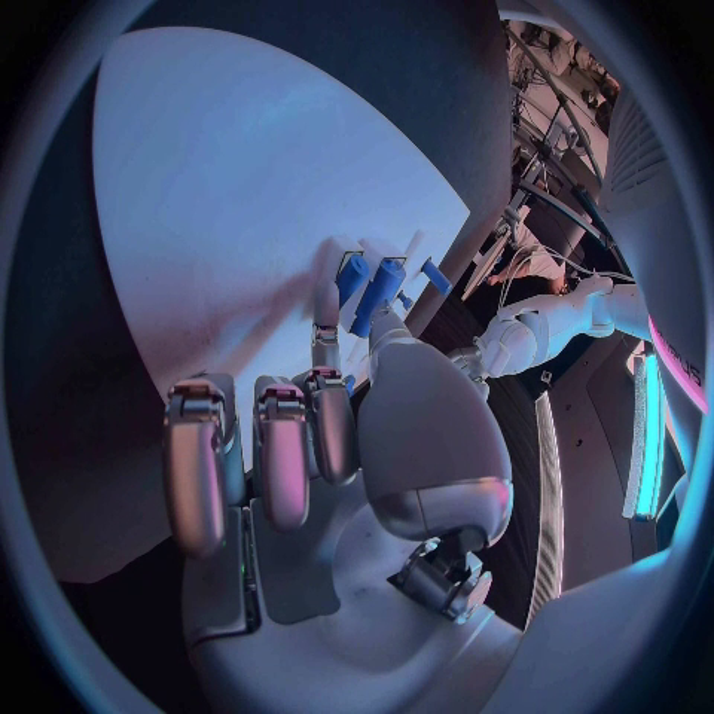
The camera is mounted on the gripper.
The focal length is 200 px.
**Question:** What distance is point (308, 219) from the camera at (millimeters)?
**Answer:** around 96 millimeters

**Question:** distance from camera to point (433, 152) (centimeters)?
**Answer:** around 12.1 centimeters

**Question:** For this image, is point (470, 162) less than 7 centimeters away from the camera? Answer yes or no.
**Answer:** no

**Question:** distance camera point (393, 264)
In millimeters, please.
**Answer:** around 148 millimeters

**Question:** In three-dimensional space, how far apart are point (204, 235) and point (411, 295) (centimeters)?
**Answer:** around 28.8 centimeters

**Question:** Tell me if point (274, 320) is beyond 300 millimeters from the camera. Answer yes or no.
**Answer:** no

